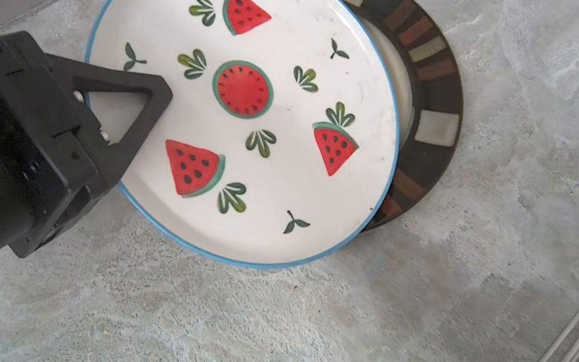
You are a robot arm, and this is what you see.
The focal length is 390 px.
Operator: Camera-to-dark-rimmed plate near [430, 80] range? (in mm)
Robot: approx. 300 mm
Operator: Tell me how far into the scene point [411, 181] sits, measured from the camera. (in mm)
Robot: approx. 277 mm
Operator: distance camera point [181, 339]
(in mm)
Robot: approx. 258 mm
